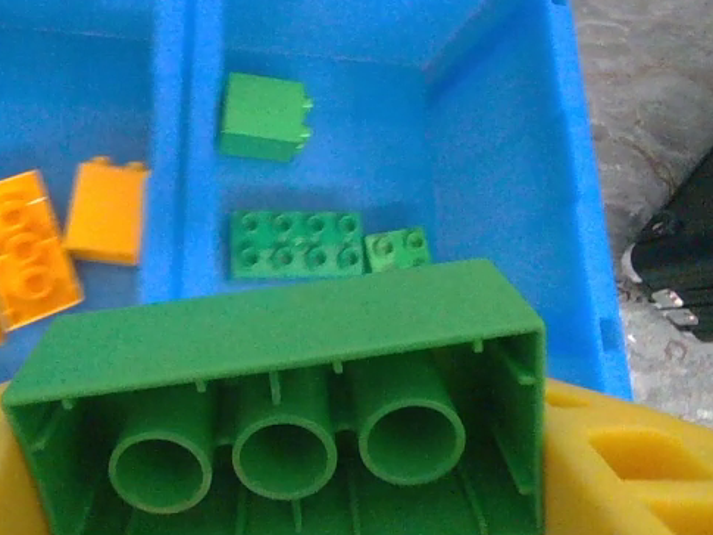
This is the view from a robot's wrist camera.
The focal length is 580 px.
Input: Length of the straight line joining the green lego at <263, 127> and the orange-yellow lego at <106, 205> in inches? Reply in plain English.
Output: Around 3.2 inches, point to point.
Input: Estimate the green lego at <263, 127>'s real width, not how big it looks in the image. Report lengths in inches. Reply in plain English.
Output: Around 1.5 inches across.
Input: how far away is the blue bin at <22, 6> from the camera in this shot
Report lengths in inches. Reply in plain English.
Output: The camera is 11.0 inches from the blue bin at <22, 6>.
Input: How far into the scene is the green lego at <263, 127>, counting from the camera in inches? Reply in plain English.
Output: I'd estimate 10.9 inches.
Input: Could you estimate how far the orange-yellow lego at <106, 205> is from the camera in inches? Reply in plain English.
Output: The depth is 10.0 inches.
